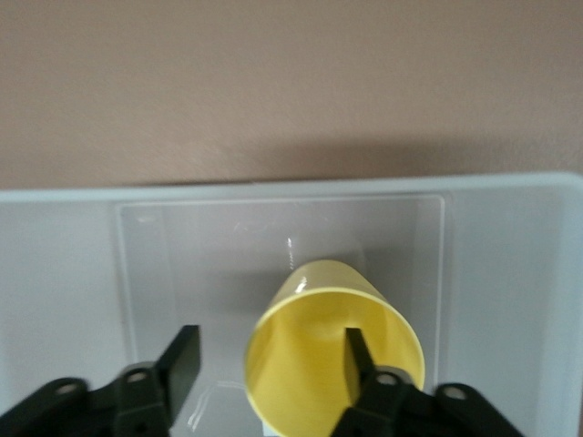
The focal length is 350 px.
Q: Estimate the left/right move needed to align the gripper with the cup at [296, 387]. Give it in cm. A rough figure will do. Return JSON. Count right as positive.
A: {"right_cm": 1}
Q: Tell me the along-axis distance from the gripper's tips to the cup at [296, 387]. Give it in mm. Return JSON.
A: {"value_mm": 19}
